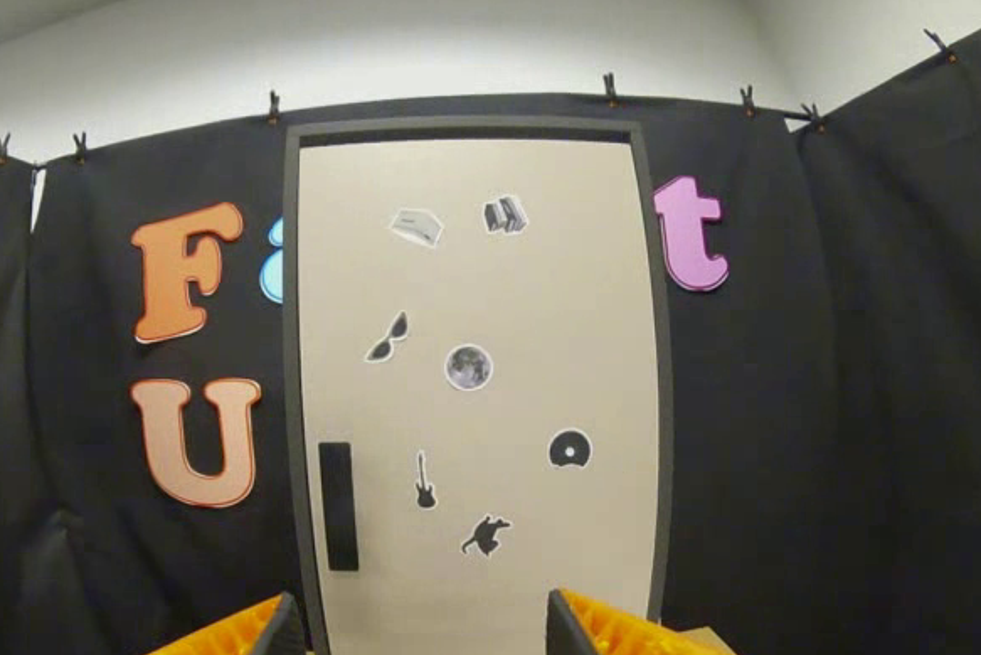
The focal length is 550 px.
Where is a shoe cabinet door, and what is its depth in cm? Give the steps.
Pixel: (478, 435)
Endpoints: (288, 436), (673, 419)
Span in pixels = √((673 − 288)² + (436 − 419)²) = 385 px
Real span ≈ 36.9 cm
Distance from the camera = focal length × real span ÷ span in pixels = 550 × 36.9 ÷ 385 = 52.7 cm
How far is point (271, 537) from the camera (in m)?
1.017
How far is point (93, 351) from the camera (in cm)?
106.6
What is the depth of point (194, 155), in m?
1.096
